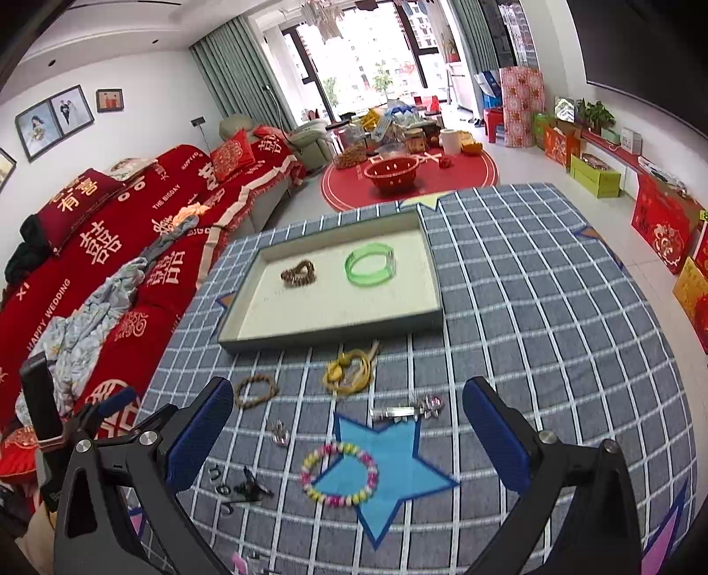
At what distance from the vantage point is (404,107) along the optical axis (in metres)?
1.106

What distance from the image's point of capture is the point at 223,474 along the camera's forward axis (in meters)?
0.234

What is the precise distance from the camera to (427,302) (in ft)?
1.017

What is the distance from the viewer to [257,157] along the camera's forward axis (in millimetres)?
1870

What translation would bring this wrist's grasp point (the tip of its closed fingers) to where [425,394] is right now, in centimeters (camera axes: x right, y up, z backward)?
(7.2, -4.9, -10.7)

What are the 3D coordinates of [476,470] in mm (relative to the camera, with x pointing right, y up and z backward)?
(106, -137, -173)

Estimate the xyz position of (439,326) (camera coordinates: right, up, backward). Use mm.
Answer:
(97, -25, -274)

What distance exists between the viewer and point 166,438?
63 millimetres

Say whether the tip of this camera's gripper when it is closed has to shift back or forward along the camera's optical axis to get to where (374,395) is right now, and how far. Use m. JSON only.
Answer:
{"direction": "forward", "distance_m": 0.125}

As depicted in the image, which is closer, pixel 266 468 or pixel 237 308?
pixel 266 468

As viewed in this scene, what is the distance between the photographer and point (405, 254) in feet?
1.248

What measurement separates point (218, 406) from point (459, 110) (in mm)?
4734

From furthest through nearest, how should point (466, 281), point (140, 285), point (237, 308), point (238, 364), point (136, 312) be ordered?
1. point (140, 285)
2. point (136, 312)
3. point (237, 308)
4. point (238, 364)
5. point (466, 281)

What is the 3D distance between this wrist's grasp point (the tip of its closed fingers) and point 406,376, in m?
0.145

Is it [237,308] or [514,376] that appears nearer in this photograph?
[514,376]

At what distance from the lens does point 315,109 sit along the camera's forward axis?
11.880 ft

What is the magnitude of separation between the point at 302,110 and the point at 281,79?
3.000ft

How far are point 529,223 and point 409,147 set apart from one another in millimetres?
836

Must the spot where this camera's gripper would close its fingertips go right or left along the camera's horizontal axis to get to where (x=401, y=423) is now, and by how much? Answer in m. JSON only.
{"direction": "right", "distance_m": 0.048}

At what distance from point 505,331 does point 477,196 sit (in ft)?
0.976

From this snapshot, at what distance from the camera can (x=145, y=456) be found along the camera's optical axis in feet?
0.171

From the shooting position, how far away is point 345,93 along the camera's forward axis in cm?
350.6

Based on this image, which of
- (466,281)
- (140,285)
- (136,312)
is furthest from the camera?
(140,285)

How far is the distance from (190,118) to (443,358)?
3.231m

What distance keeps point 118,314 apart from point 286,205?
5.386 feet

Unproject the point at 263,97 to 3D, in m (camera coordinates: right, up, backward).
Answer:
(-0.997, 2.456, -2.471)

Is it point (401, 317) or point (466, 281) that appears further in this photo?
point (466, 281)
